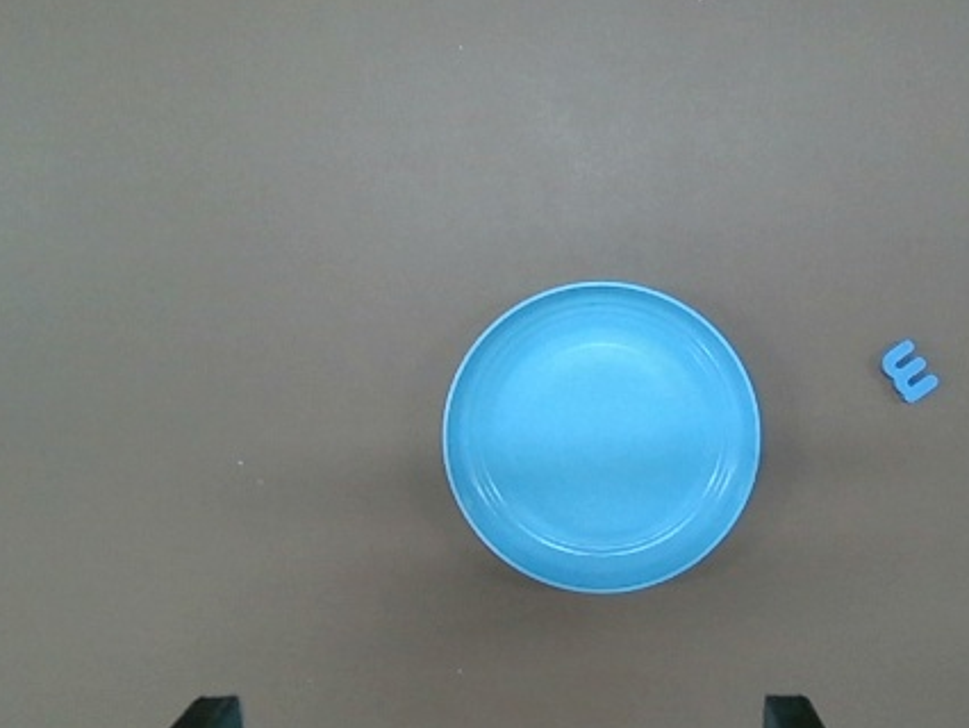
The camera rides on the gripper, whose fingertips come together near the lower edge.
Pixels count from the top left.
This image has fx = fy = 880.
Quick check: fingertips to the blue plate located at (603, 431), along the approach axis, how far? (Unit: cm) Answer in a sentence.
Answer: The fingertips would draw even with the blue plate located at (603, 431) after a forward move of 40.3 cm.
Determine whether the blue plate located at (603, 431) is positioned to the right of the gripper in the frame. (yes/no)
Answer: Yes
